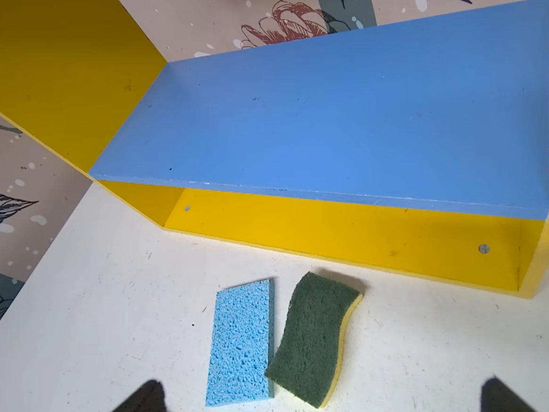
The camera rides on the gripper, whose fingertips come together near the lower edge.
Input: From the jaws, how far left or right is the blue sponge at <241, 336>?
Output: 9.5 centimeters left
Input: Which side of the fingers is the dark-green scouring sponge at <303, 367> on, and how far over?
Output: 2.0 centimeters left
Input: How far must you still advance to be level with the dark-green scouring sponge at <303, 367>?
Output: 15.3 centimeters
Input: If the gripper moves 10 centimeters in the direction it points, is it still short of the blue sponge at <241, 336>, or not? Yes or no?
Output: Yes
